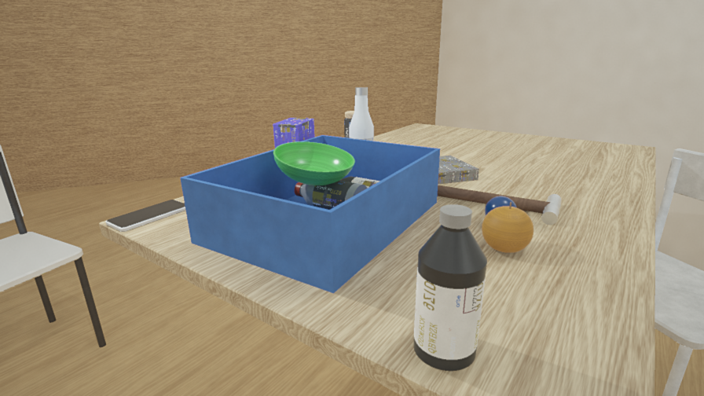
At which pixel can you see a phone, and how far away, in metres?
(146, 215), 0.788 metres

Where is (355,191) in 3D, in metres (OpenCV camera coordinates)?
(0.007, -0.013, 0.742)

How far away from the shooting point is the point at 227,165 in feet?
2.362

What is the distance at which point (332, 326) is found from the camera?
1.562ft

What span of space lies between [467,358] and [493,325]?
0.280ft

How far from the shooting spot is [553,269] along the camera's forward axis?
59.2 centimetres

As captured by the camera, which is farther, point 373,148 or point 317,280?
point 373,148

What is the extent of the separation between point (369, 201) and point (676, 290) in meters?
1.239

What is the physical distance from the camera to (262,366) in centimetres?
158.6

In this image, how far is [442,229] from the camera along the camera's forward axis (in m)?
0.384

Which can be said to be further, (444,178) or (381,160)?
(444,178)

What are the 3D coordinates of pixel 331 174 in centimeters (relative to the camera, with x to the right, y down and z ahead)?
(-3.6, -4.2, 70.8)

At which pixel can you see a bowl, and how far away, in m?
[313,161], 0.827 m

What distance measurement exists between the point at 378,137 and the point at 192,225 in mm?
973

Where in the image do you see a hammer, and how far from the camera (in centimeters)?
[521, 203], 79.9 centimeters

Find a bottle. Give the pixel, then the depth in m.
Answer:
(449, 293), 0.376 m

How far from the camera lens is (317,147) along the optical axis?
833mm

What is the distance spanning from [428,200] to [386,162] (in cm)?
14.0

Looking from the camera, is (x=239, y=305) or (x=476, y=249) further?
(x=239, y=305)

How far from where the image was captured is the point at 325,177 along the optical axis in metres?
0.707

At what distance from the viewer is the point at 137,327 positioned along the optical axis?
5.982 ft
